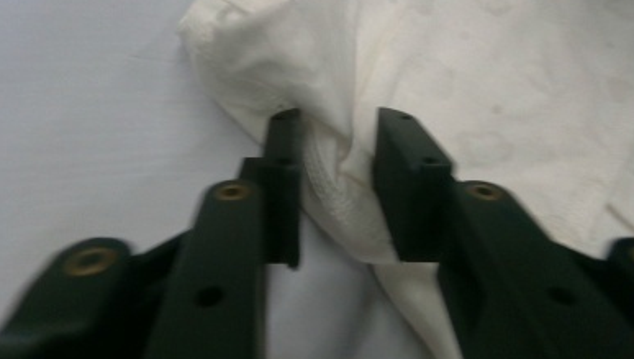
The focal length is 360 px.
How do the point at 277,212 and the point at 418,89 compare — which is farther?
the point at 418,89

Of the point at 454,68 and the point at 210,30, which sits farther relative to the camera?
the point at 454,68

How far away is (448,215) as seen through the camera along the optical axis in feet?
0.236

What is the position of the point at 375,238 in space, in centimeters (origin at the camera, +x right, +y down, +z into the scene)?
(1.5, 1.5, 9.0)

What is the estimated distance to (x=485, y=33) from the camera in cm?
12.9

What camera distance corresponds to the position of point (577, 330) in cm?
4.5

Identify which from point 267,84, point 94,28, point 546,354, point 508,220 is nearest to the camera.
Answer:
point 546,354

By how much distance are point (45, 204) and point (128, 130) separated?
2.9 cm

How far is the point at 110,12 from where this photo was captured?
0.367 ft

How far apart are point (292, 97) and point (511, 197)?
0.174 feet

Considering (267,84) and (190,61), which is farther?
(190,61)

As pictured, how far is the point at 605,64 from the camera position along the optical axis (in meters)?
0.153

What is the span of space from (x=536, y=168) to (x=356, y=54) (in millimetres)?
69

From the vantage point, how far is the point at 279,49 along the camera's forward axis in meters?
0.082

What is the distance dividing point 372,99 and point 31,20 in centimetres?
10.5

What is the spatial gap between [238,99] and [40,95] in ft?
0.189

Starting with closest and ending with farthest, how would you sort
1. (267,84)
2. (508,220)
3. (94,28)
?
(508,220)
(267,84)
(94,28)

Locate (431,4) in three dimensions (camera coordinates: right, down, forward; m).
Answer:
(0.041, -0.062, 0.125)

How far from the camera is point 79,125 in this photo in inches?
3.95

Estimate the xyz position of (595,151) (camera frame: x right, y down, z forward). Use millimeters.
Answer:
(101, -10, 129)

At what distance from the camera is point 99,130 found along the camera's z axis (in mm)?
101

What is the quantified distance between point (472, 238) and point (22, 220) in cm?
10.7

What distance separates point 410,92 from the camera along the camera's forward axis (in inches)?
4.30
